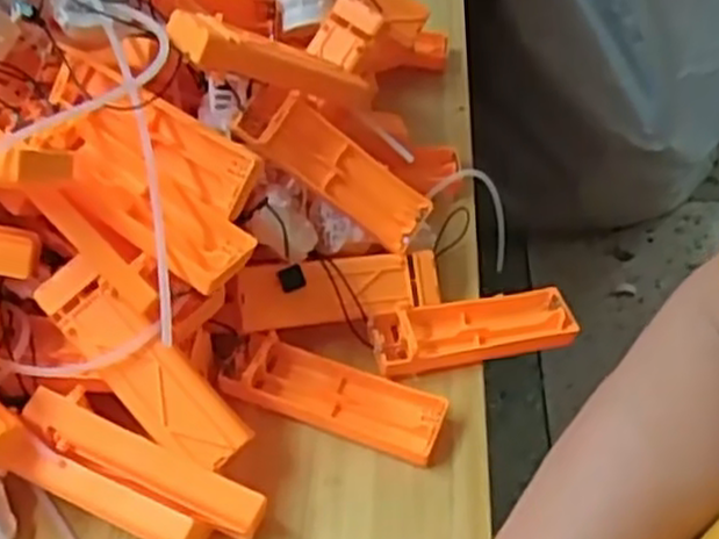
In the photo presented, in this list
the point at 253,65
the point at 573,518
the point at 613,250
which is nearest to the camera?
the point at 573,518

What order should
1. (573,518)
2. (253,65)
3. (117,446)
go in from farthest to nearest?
(253,65)
(117,446)
(573,518)

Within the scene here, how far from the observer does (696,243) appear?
61.74 inches

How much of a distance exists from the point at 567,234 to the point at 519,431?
38.9 centimetres

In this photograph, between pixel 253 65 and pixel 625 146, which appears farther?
pixel 625 146

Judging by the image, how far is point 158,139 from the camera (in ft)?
1.329

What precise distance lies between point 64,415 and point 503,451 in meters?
0.975

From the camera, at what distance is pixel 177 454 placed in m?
0.379

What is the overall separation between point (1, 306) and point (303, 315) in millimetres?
140

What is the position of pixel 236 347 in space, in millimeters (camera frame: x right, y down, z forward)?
(-62, 40, 453)

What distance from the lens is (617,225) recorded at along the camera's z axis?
1517 mm

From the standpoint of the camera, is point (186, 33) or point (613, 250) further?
point (613, 250)

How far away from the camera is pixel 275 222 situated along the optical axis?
0.442 m

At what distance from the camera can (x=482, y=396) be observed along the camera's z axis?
0.451 meters

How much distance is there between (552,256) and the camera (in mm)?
1490

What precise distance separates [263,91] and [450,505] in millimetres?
216

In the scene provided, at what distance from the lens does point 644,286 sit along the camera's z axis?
1465 mm

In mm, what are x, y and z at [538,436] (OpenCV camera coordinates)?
(262, 244, 1287)

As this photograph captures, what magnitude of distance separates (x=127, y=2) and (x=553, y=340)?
269 mm

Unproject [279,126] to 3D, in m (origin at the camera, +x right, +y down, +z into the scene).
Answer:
(-0.039, -0.071, 0.439)

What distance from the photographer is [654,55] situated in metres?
1.258

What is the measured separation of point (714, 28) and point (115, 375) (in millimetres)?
1137

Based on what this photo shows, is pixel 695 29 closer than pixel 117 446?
No
